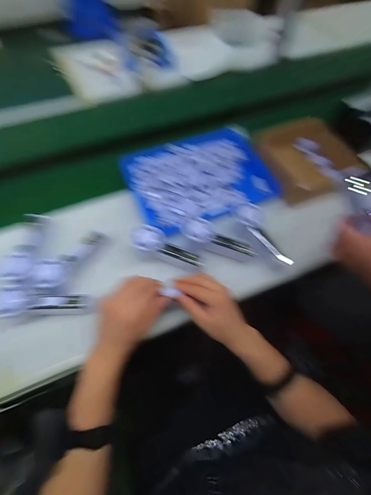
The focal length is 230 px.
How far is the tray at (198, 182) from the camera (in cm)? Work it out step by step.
Edges: (135, 199), (258, 155)
Actual size ≈ 33.0 cm
Apparent size = √((258 − 135)² + (199 − 155)²) = 131 px
Depth = focal length × actual size ÷ apparent size = 230 × 33.0 ÷ 131 = 57.9 cm
